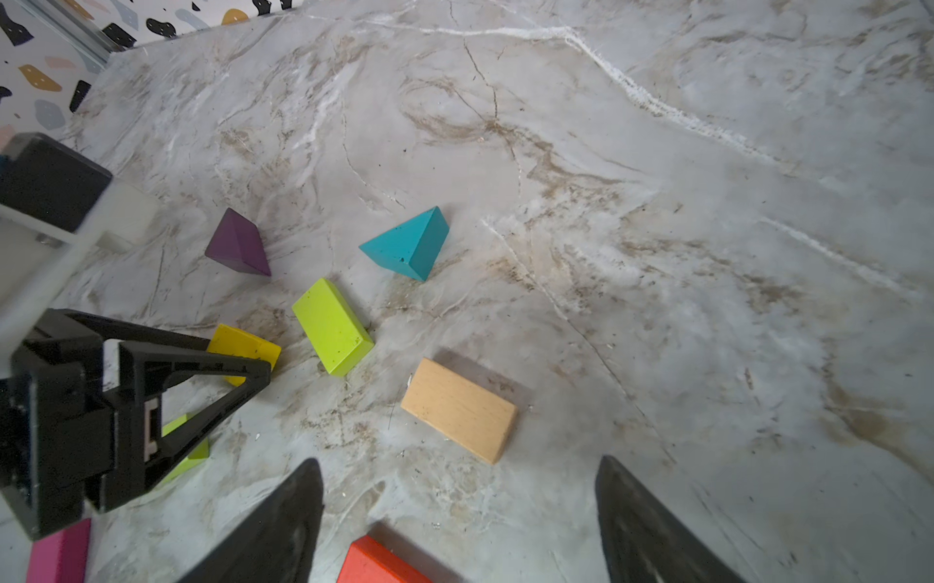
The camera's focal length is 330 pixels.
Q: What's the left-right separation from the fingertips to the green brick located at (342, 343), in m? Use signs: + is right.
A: -0.076
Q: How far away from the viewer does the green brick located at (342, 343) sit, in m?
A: 0.206
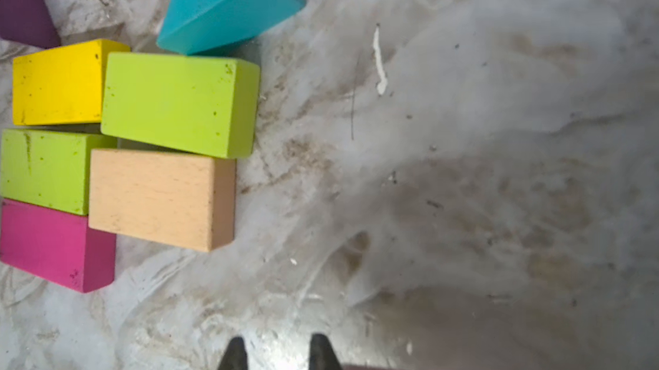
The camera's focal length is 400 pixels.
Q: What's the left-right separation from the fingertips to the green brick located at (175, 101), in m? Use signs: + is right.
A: -0.036
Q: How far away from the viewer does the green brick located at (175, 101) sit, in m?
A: 0.134
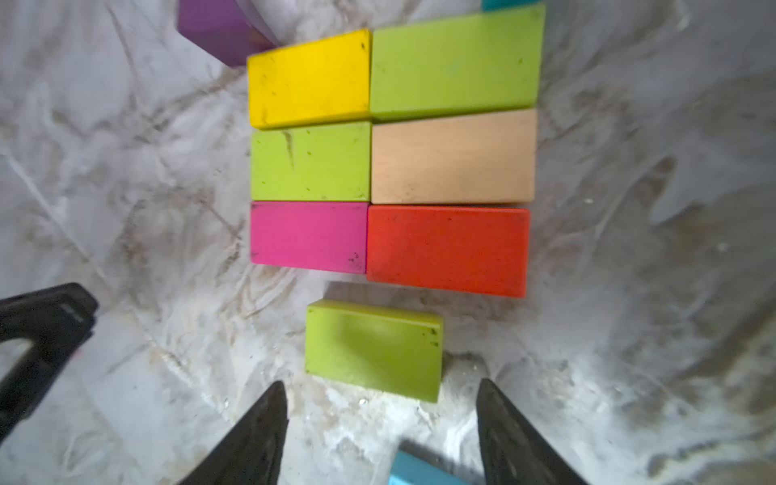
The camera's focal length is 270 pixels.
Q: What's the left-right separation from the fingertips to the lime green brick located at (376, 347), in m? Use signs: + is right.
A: -0.004
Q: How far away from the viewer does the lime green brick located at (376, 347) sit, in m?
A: 0.113
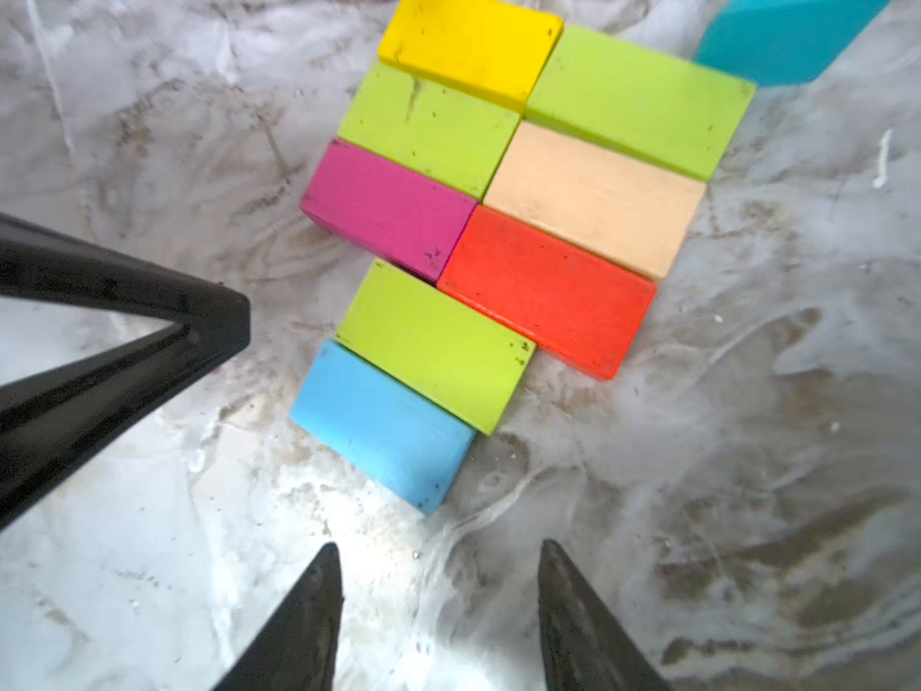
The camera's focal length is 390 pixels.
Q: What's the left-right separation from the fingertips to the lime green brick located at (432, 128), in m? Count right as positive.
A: -0.005
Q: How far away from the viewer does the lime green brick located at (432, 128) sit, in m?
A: 0.132
